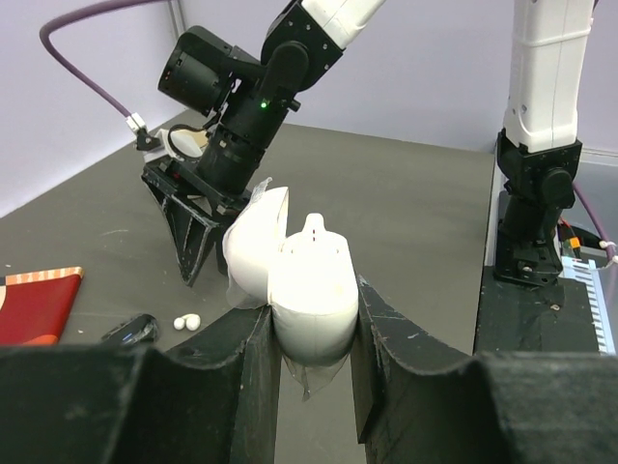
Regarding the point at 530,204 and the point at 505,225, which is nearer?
the point at 530,204

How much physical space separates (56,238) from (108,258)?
109 mm

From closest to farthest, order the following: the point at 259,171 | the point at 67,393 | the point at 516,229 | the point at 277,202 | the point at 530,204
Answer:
1. the point at 67,393
2. the point at 277,202
3. the point at 530,204
4. the point at 516,229
5. the point at 259,171

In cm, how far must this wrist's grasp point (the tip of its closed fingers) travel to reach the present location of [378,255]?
35.9

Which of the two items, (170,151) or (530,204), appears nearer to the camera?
(170,151)

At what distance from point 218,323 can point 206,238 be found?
284 millimetres

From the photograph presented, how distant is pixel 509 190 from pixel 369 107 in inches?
16.42

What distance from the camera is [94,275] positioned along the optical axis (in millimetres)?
486

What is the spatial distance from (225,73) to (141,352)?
346 millimetres

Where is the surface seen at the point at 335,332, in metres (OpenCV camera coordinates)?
(0.006, 0.026, 0.097)

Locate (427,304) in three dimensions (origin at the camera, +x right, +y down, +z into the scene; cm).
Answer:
(13.0, 8.3, 43.2)

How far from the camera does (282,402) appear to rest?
34.8 cm

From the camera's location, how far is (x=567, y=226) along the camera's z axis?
0.525 m

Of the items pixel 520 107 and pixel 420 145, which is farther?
pixel 420 145

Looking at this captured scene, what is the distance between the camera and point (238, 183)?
0.385 metres

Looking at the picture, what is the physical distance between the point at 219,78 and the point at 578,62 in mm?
336

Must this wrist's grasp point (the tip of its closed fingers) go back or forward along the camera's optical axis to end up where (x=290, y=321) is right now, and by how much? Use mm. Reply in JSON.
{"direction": "back", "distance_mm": 53}

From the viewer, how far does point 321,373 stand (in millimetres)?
108

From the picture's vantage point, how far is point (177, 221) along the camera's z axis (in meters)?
0.384

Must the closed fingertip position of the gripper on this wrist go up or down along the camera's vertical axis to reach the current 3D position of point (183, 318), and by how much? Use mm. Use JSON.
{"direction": "down", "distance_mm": 76}

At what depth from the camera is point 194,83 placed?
1.112 feet

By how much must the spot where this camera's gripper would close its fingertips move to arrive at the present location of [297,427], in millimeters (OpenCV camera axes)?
(-15, 152, 180)

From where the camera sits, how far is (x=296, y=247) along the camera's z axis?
0.392ft

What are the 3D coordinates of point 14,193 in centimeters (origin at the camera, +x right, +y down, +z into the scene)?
(-50.6, -6.5, 62.9)

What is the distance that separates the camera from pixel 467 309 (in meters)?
0.425

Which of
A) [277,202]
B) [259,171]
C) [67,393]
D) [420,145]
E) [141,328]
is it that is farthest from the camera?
[420,145]

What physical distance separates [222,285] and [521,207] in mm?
382
